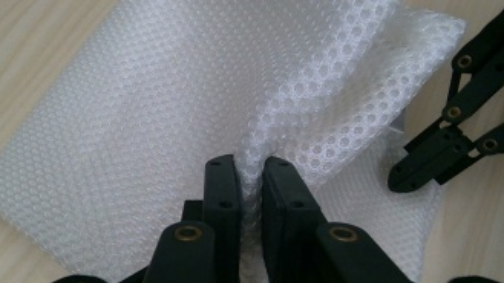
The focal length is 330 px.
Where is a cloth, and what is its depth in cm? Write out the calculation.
Location: (204, 80)
Endpoints: (93, 35), (421, 246)
Size in pixels = √((421 - 93)² + (246 - 35)²) = 390 px
True size ≈ 22.0 cm
Depth = focal length · true size / size in pixels = 330 · 22.0 / 390 = 18.6 cm
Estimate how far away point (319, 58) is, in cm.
11.3
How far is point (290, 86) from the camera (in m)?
0.111
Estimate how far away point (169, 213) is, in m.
0.162
